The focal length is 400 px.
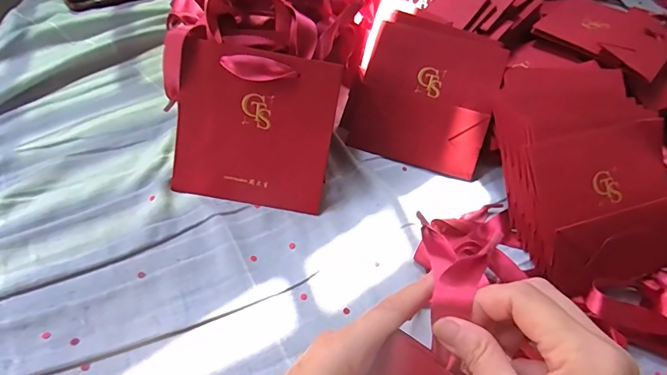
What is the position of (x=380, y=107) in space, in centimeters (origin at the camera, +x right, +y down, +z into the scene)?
(5.1, -8.7, 44.2)

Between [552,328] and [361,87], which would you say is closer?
[552,328]

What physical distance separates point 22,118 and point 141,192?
0.163m

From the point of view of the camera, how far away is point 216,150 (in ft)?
1.233

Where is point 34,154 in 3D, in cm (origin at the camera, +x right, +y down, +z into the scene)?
(-29.0, -3.2, 39.3)

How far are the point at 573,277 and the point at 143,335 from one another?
1.161 ft

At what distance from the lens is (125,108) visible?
0.445m

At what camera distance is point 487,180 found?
44.4cm

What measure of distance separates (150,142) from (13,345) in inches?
8.23

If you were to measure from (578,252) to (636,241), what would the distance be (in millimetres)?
62

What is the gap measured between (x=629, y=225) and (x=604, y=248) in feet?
0.095

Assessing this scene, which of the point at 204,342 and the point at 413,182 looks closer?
the point at 204,342

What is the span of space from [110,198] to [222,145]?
11.3 centimetres

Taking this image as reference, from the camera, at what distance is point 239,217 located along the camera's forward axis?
37.6 centimetres

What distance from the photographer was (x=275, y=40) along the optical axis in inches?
14.48

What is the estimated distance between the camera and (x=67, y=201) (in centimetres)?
36.2

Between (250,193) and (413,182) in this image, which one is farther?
(413,182)

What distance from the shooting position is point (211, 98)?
362 millimetres

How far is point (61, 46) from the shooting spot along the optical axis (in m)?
0.478

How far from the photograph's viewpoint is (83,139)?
409mm

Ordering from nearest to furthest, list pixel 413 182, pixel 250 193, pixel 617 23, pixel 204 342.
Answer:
pixel 204 342 → pixel 250 193 → pixel 413 182 → pixel 617 23

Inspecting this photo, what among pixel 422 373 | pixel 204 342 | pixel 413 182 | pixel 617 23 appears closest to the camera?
pixel 422 373

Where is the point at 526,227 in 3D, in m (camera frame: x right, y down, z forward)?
(0.183, 0.038, 0.383)
